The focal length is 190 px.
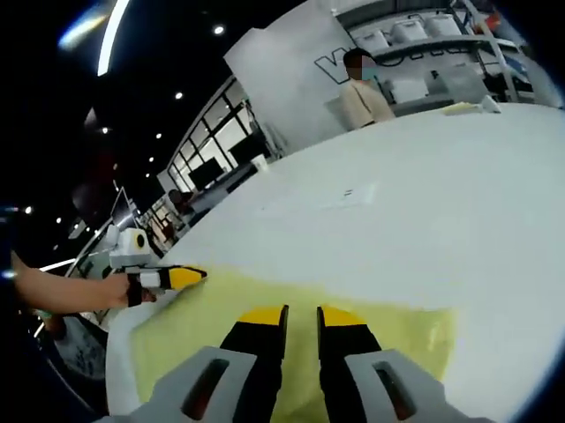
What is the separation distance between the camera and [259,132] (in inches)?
94.20

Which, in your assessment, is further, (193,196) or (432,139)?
(193,196)

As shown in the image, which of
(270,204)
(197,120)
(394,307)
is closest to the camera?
(394,307)

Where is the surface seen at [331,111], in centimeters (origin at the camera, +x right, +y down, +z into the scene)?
(27.0, -78.7, 116.3)

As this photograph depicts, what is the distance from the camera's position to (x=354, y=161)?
39.2 cm

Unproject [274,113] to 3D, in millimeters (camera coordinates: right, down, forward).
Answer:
(-283, -1538, 2349)

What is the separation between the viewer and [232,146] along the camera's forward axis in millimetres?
3750

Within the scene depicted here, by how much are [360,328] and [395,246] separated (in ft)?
0.331

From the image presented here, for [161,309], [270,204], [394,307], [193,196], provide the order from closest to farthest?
1. [394,307]
2. [161,309]
3. [270,204]
4. [193,196]

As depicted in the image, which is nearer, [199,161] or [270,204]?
[270,204]

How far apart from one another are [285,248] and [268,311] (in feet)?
0.493

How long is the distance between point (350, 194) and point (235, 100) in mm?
4078

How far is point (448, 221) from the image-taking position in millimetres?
133

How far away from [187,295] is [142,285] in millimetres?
81

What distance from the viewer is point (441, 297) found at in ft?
0.293

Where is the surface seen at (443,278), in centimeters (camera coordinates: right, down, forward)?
(10.9, 4.2, 9.9)

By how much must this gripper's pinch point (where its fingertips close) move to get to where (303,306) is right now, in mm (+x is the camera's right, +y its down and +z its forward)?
(-3, 17, 19)

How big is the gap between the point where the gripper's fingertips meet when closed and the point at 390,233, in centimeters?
10.2

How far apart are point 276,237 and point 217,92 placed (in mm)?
4368

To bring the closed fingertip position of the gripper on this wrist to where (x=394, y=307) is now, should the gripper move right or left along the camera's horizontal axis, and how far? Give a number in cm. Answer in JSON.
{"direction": "right", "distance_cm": 5.9}

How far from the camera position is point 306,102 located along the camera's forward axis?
2156 millimetres

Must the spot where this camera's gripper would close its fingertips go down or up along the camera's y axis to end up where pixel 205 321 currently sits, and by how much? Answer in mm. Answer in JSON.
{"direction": "down", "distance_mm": 67}

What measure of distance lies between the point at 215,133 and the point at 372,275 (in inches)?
189.54

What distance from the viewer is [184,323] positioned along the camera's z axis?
0.643 feet

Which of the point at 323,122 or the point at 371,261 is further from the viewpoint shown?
the point at 323,122

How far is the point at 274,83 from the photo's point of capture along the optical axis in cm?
208.0

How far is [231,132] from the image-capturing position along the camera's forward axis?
3765mm
